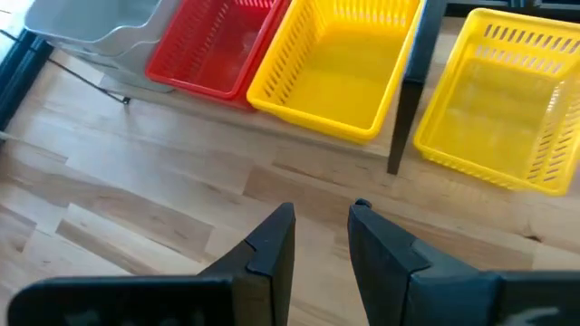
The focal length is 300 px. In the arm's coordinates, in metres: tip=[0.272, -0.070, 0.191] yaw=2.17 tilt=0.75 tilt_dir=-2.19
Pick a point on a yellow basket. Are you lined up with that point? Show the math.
Yellow basket: at (498, 131)
Spot straight below the gripper: (370, 245)
Gap right in the image ≈ 0.133 m
Gap up in the image ≈ 0.106 m
Image right, in the arm's axes = (cos(yaw), sin(yaw)) = (cos(2.17), sin(2.17)) = (-0.564, 0.826)
Image up, in the arm's axes = (-sin(yaw), cos(yaw)) = (-0.826, -0.564)
Move = gap right · image right + gap up · image up = 0.133 · (-0.564, 0.826) + 0.106 · (-0.826, -0.564) = (-0.163, 0.050) m
Goal = tip + move = (0.272, -0.070) + (-0.163, 0.050) = (0.109, -0.020) m
Distance to move = √((-0.163)² + 0.050²) = 0.170 m
Lined up (within 0.02 m)? 0.170 ≥ 0.02, so no
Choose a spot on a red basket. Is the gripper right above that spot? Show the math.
Red basket: at (210, 51)
Spot straight below the gripper: (370, 245)
Gap right in the image ≈ -0.162 m
Gap up in the image ≈ 0.223 m
Image right, in the arm's axes = (cos(yaw), sin(yaw)) = (cos(2.17), sin(2.17)) = (-0.564, 0.826)
Image up, in the arm's axes = (-sin(yaw), cos(yaw)) = (-0.826, -0.564)
Move = gap right · image right + gap up · image up = -0.162 · (-0.564, 0.826) + 0.223 · (-0.826, -0.564) = (-0.093, -0.260) m
Goal = tip + move = (0.272, -0.070) + (-0.093, -0.260) = (0.179, -0.330) m
Distance to move = √((-0.093)² + (-0.260)²) = 0.276 m
Lined up (within 0.02 m)? 0.276 ≥ 0.02, so no
